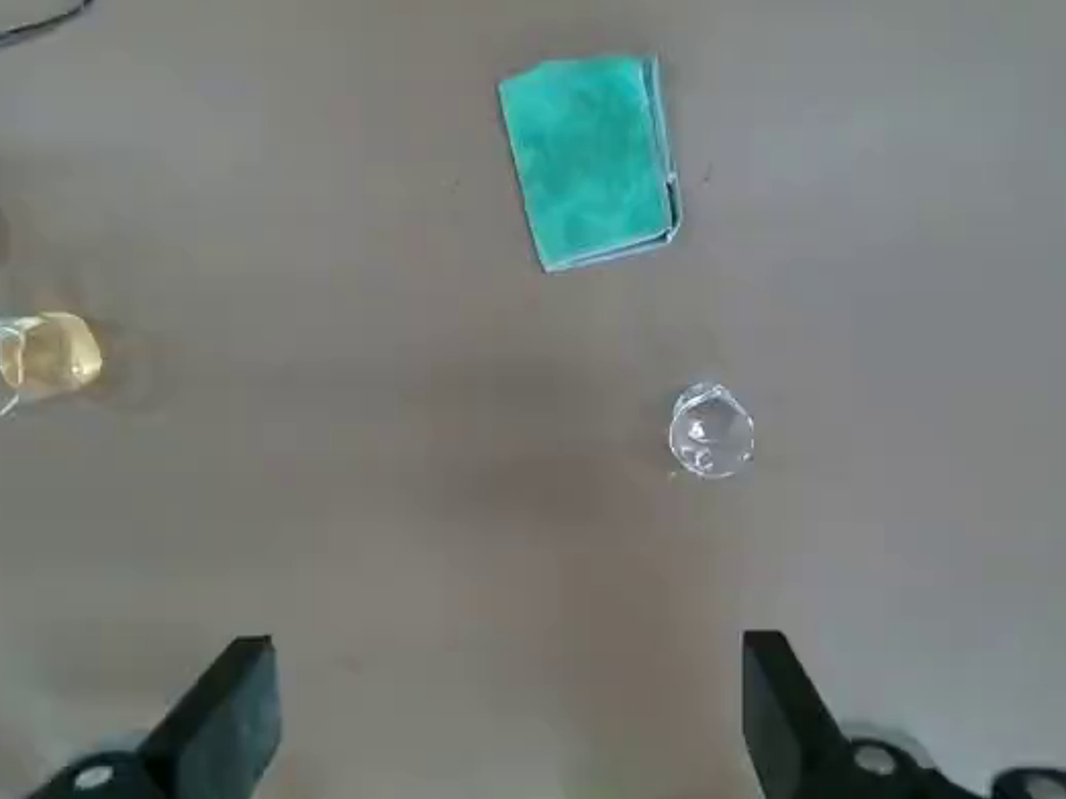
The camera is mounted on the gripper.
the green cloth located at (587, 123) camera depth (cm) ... 59
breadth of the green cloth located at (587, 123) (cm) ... 11
